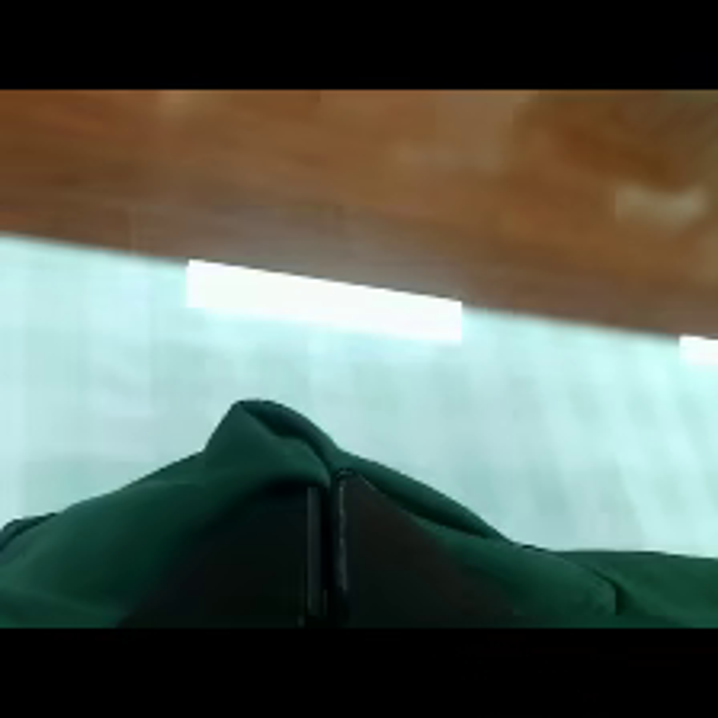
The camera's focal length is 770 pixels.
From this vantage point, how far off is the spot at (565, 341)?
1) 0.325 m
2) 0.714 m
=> 2
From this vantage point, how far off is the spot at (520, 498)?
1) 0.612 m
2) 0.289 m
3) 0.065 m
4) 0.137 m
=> 1
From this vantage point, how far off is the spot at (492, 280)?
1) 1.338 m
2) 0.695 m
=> 2
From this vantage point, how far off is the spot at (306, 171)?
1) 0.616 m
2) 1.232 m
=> 1
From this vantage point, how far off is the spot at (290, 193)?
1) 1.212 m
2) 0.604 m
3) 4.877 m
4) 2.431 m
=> 2
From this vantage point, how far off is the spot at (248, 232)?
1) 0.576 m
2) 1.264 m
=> 1
